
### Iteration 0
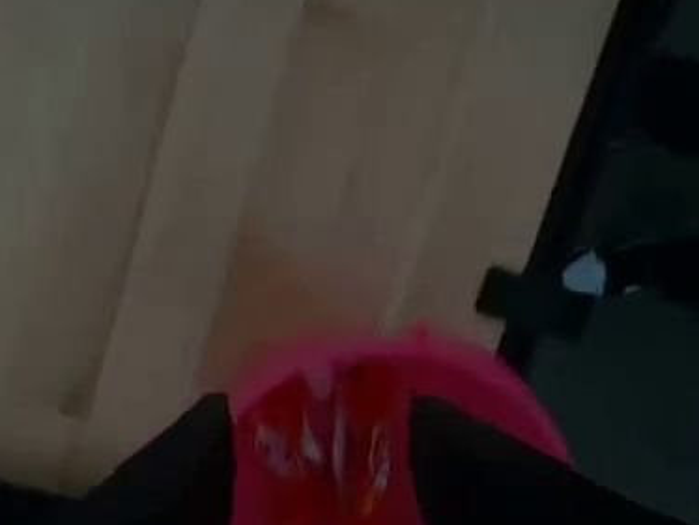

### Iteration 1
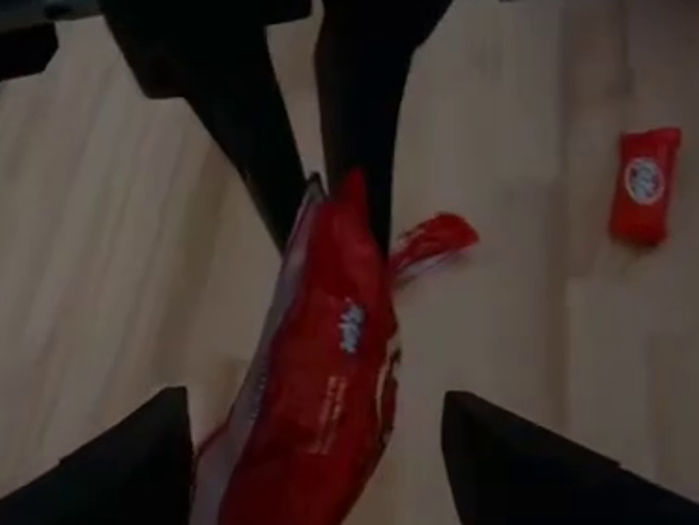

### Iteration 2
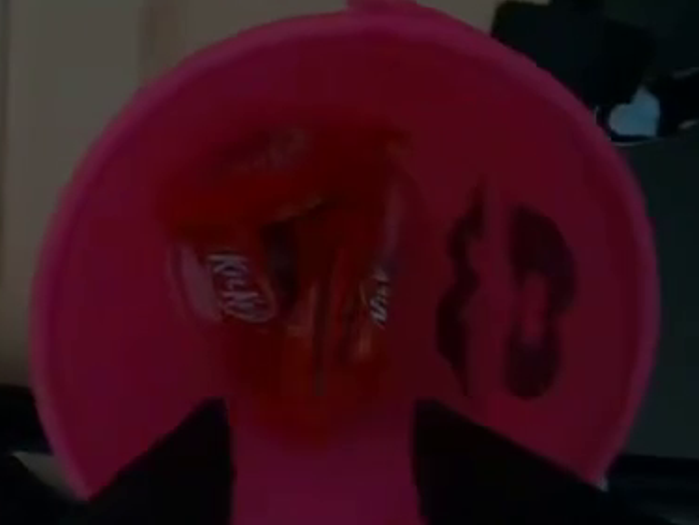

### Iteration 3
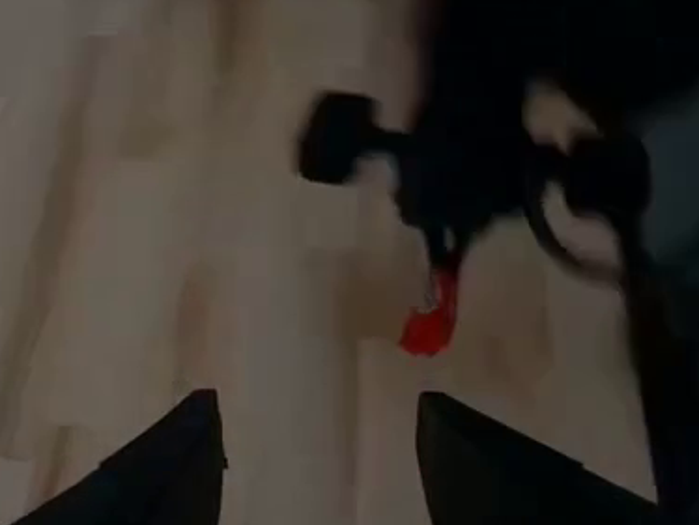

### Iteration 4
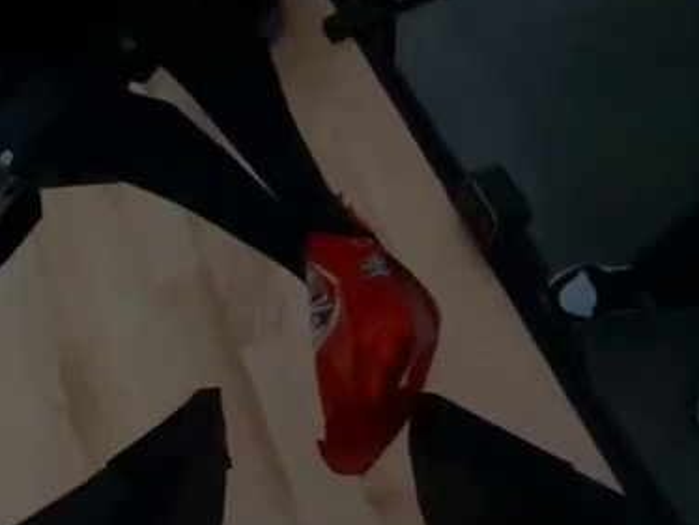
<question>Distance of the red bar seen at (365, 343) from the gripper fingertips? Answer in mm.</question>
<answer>Around 18mm to the red bar seen at (365, 343).</answer>
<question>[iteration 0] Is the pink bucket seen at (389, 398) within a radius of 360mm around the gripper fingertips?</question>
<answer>Yes.</answer>
